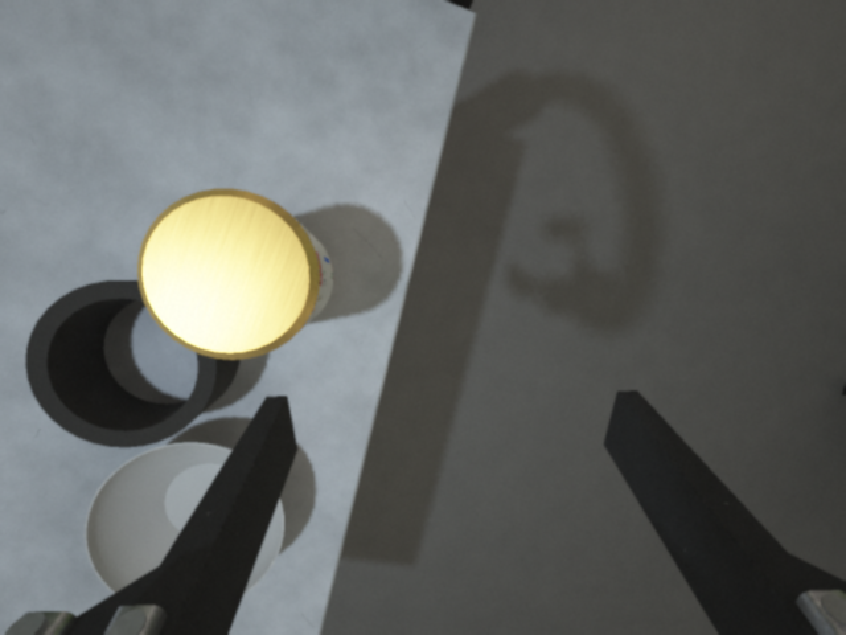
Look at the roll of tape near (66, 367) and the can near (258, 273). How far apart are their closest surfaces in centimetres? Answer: 0.6 centimeters
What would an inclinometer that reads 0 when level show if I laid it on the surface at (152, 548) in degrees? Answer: 42°
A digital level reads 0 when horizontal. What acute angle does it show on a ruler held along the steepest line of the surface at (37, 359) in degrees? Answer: 0°
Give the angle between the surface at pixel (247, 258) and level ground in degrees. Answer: 0°
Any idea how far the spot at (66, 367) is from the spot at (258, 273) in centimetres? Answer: 15.7 centimeters
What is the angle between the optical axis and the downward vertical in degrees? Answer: 11°
